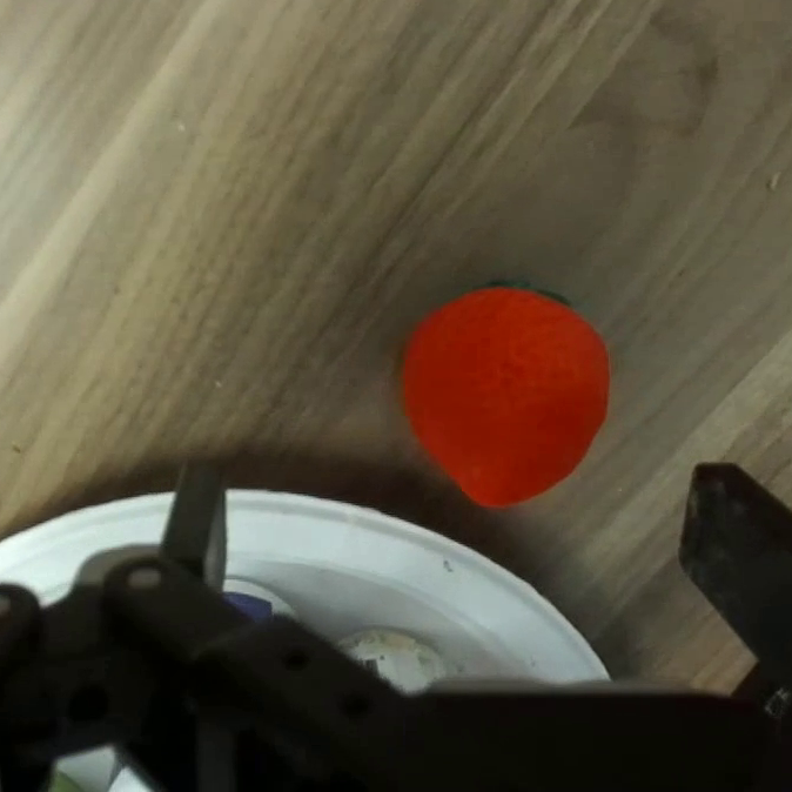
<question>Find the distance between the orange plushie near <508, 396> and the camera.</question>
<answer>Around 6.8 inches.</answer>
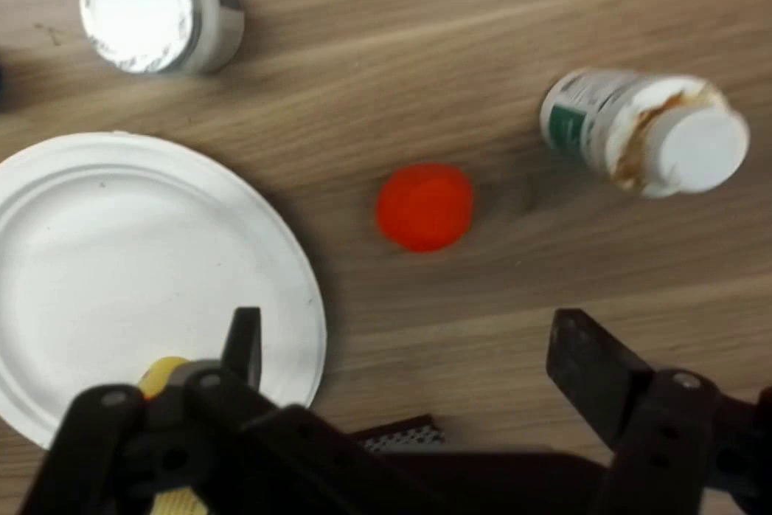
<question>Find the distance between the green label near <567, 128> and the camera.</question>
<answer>Around 9.1 inches.</answer>
